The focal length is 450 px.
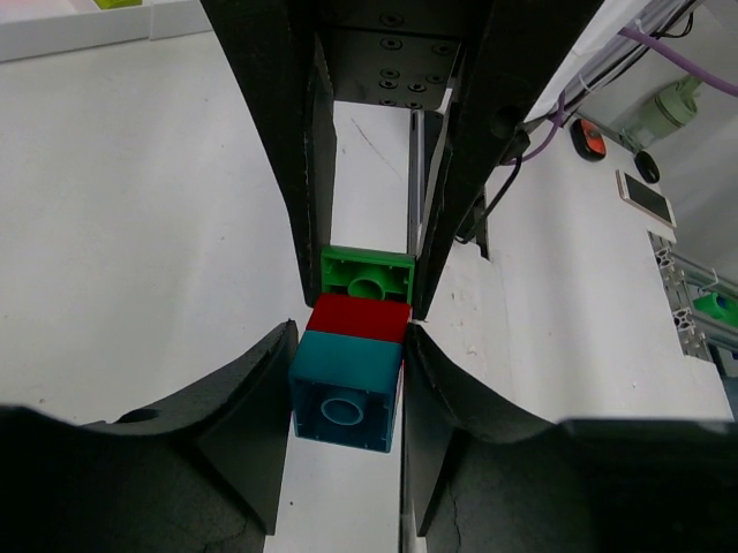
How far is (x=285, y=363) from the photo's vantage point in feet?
0.361

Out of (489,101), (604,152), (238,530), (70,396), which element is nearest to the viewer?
(238,530)

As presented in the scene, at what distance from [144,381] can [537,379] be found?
0.427 meters

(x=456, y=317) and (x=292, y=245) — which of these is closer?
(x=292, y=245)

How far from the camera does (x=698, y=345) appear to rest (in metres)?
0.723

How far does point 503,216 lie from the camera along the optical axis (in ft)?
2.094

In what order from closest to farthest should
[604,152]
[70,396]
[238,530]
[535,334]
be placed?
[238,530], [70,396], [535,334], [604,152]

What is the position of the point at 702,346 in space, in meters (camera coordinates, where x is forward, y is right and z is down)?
(0.725, 0.545, 0.109)

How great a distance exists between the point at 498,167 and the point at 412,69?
0.583 meters

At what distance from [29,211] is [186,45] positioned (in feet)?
0.832

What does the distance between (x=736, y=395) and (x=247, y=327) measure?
81.9cm

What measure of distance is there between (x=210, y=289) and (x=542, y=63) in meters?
0.338

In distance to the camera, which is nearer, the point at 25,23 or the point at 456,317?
the point at 25,23

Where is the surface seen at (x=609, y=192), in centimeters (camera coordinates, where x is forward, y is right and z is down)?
(81.6, 44.1, -15.8)

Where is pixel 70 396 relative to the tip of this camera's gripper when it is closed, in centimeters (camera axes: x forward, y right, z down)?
(15.5, -19.7, 6.3)

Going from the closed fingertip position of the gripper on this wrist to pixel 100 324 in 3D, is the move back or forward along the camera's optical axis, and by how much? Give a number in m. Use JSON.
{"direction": "forward", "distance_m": 0.183}

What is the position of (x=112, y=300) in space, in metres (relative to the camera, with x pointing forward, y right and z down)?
(0.342, -0.195, 0.016)

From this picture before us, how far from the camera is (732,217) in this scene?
1180 millimetres

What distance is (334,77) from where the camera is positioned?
5.97 inches

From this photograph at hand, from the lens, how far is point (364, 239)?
1.608 ft

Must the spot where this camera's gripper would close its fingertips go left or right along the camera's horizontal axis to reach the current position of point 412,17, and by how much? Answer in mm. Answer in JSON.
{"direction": "right", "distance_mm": 17}

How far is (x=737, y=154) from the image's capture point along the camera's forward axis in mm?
1008

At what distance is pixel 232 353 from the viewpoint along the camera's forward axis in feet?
1.212

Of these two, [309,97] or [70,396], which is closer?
[309,97]

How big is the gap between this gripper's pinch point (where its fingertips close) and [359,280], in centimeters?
1.8

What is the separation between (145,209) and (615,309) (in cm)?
64.0

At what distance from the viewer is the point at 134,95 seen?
0.426m
